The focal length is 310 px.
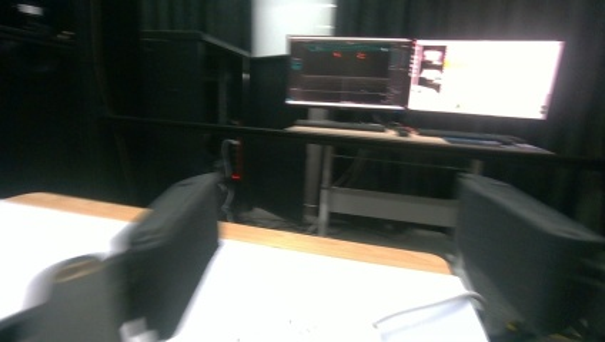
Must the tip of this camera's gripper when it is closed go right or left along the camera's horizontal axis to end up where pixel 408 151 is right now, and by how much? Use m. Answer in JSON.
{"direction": "right", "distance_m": 0.394}

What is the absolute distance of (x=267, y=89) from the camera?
2150 millimetres

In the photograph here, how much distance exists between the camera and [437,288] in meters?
0.359

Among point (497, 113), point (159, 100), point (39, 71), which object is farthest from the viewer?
point (159, 100)

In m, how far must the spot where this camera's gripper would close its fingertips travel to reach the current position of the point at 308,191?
2.017

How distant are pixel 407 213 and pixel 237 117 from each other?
134.8cm

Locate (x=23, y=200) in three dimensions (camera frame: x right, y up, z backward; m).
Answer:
(-0.498, -0.053, -0.551)

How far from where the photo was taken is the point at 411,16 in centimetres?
202.1

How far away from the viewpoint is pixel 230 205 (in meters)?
2.132

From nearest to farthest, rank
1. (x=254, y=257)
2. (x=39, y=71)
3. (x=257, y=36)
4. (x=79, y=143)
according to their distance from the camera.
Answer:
(x=254, y=257), (x=39, y=71), (x=79, y=143), (x=257, y=36)

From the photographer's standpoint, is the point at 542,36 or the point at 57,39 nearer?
the point at 57,39

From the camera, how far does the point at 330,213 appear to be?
86.66 inches

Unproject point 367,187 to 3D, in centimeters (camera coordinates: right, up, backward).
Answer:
(44.8, -11.5, -212.7)

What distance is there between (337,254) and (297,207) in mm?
1721

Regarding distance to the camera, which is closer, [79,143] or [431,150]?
[431,150]

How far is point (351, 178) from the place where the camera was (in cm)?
214.3

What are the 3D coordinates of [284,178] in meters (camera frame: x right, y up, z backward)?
(-0.122, -0.058, -2.191)

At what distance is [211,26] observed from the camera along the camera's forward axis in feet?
7.729

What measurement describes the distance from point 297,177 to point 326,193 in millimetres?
368

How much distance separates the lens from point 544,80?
141.1cm

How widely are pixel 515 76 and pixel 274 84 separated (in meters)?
1.369

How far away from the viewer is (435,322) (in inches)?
11.76

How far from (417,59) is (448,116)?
0.337 m

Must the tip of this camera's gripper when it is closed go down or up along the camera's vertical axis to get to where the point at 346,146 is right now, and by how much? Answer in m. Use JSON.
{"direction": "up", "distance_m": 0.104}

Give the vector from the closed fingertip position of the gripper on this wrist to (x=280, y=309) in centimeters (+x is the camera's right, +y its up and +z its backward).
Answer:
(-3.0, -13.0, -19.1)

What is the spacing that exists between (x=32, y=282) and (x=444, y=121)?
1.832 m

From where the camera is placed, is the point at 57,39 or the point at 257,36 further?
the point at 257,36
